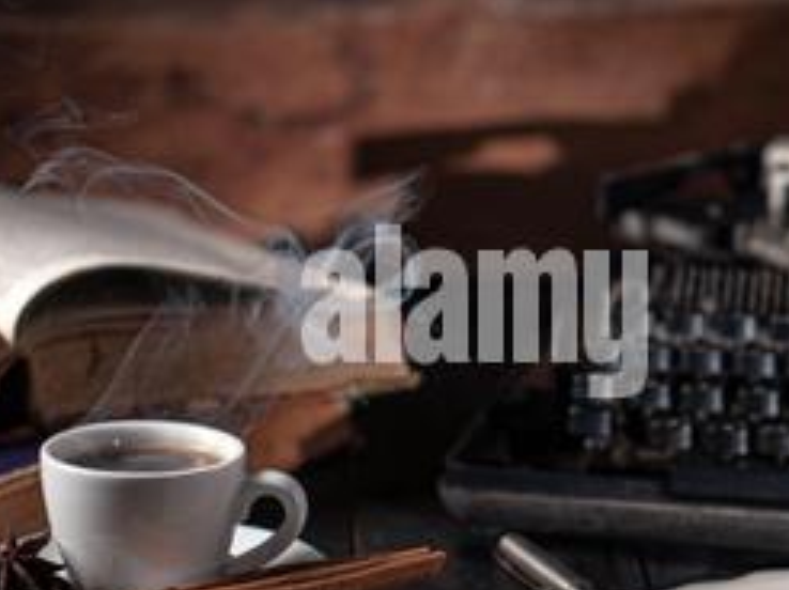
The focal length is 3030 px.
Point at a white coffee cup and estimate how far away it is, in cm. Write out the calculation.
Location: (158, 505)
Edge pixels: (46, 501), (306, 511)
Apparent span = √((306 - 46)² + (511 - 501)²) = 260 px
Real span ≈ 8.3 cm
Distance from the camera = focal length · real span / apparent span = 3030 · 8.3 / 260 = 96.7 cm
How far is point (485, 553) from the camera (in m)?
1.073
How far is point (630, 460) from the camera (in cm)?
111.1
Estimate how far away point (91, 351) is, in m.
1.104
